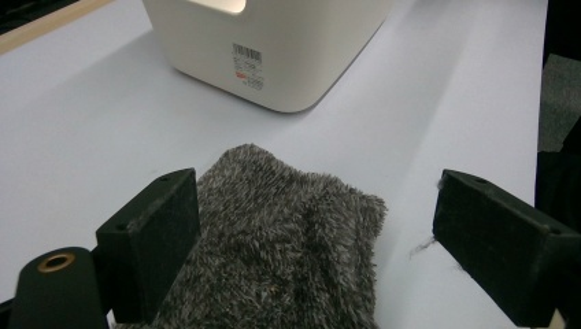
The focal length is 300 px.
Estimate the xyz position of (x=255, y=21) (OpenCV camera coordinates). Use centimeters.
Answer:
(-2.2, -9.5, 19.8)

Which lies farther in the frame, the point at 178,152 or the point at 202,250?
the point at 178,152

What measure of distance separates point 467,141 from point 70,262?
0.27 meters

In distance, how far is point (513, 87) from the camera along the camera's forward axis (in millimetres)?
291

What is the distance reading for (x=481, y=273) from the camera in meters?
0.08

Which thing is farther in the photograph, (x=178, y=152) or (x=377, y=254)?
(x=178, y=152)

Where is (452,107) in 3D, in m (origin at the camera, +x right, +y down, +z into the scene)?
(0.151, -0.052, 0.273)

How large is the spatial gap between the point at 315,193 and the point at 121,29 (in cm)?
33.8

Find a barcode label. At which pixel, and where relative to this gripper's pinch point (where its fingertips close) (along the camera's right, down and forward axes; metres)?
(248, 67), offset (-0.043, -0.082, 0.121)

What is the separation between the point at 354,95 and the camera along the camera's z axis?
28.2cm

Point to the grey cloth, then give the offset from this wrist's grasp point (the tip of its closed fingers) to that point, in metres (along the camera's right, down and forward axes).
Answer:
(288, 240), offset (-0.011, 0.035, 0.049)

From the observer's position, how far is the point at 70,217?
0.669 feet

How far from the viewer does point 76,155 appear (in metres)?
0.24

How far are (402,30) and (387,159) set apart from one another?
0.20 m

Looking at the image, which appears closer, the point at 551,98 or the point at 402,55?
the point at 402,55

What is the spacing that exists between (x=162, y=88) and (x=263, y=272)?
0.706ft

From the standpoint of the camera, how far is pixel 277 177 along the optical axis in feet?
0.68

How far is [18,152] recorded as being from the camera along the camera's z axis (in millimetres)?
239

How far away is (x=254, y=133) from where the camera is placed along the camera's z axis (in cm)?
25.1
